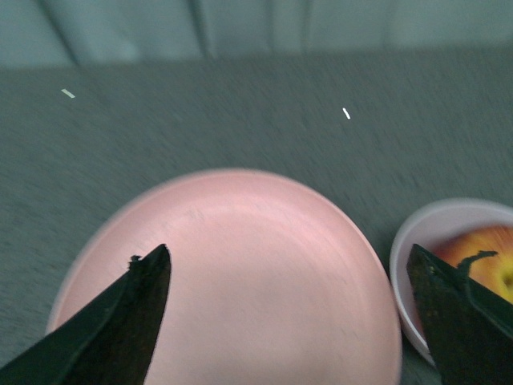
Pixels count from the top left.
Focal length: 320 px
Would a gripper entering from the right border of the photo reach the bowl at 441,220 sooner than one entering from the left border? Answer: yes
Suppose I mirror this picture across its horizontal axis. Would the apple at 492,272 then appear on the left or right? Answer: right
